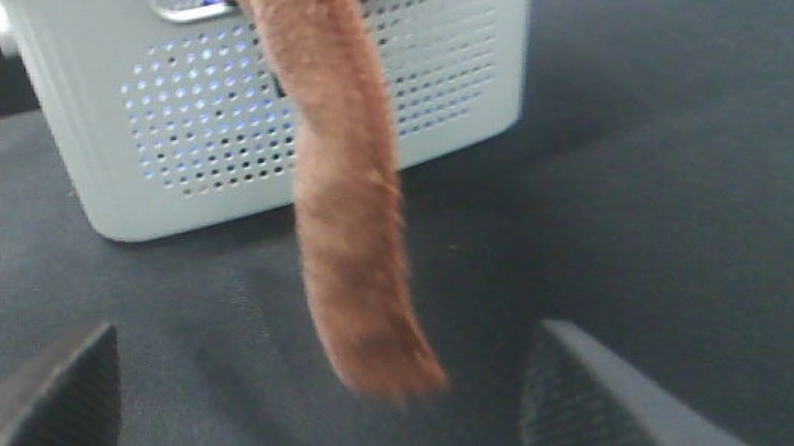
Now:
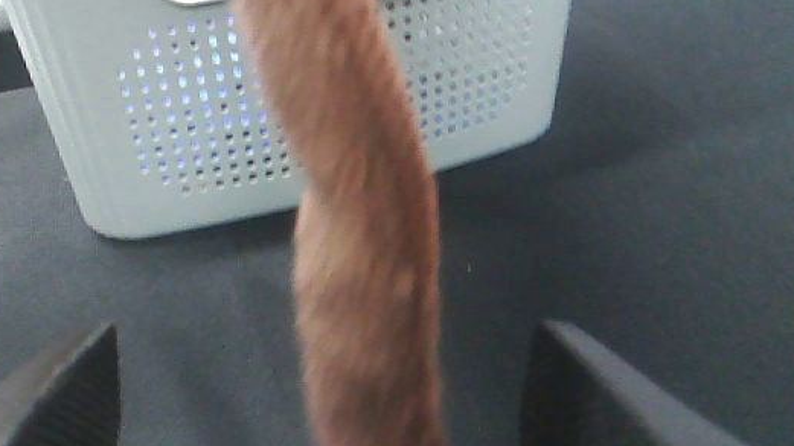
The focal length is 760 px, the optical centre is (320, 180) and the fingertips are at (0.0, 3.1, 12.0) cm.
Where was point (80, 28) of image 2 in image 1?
[84, 47]
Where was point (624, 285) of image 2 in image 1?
[598, 252]
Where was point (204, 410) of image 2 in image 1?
[220, 384]
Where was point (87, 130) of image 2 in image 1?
[95, 139]
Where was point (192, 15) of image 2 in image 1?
[187, 32]
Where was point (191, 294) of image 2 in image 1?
[199, 287]
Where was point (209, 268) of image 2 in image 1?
[214, 263]
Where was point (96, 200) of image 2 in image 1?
[105, 207]
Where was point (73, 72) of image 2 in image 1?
[80, 86]
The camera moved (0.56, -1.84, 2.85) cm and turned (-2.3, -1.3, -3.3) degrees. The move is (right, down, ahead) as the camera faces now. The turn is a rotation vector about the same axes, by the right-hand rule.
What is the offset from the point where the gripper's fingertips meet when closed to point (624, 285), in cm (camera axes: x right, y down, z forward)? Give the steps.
Same point in image 1: (598, 252)
Lens distortion: small
Without the rotation = (598, 252) rotated by (2.3, 1.3, 3.3) degrees = (613, 238)
Shift in y = 238 - 285 = -47 px
Pixels from centre = 238 - 180 = 58 px
Depth = (focal length · move down - pixels from centre · move ahead) / shift = (760 · (-1.84) - 58 · 2.85) / (-47) = (-1398.4 - 165.3) / (-47) = -1563.7 / (-47) = 33.3 cm
Right of the camera ≈ 13.1 cm
Down from the camera ≈ 4.5 cm
Offset = (right, down, depth) - fingertips = (13.1, 4.5, 33.3) - (0.0, 3.1, 12.0) = (13.1, 1.4, 21.3) cm
Is that point where the fingertips would close? no
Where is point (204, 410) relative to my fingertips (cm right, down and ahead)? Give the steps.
Same point in image 1: (220, 384)
Lens distortion: small
Without the rotation = (220, 384) rotated by (2.3, 1.3, 3.3) degrees = (228, 346)
Shift in y = 346 - 410 = -64 px
Pixels from centre = 346 - 180 = 166 px
Depth = (focal length · move down - pixels from centre · move ahead) / shift = (760 · (-1.84) - 166 · 2.85) / (-64) = (-1398.4 - 473.1) / (-64) = -1871.5 / (-64) = 29.2 cm
Right of the camera = (x - centre x) · depth / focal length = (204 - 320) · 29.2 / 760 = -4.5 cm
Down from the camera = (y - centre y) · depth / focal length = (410 - 180) · 29.2 / 760 = 8.8 cm
Offset = (right, down, depth) - fingertips = (-4.5, 8.8, 29.2) - (0.0, 3.1, 12.0) = (-4.5, 5.7, 17.2) cm
Is that point where the fingertips would close? no
